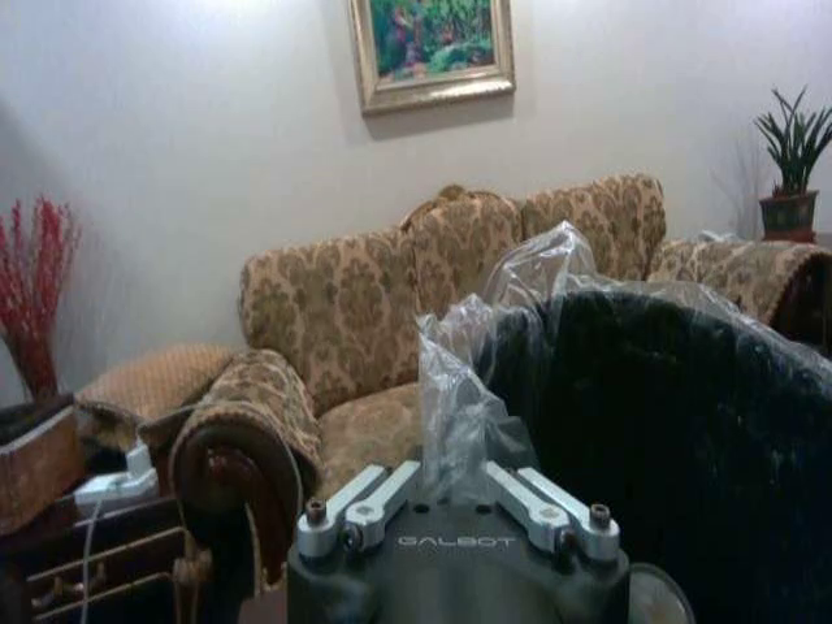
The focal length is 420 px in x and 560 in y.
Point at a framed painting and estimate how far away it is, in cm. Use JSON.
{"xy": [425, 52], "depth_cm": 207.1}
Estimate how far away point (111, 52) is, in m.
1.786
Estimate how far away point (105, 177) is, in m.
1.822
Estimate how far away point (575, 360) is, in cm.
32.1
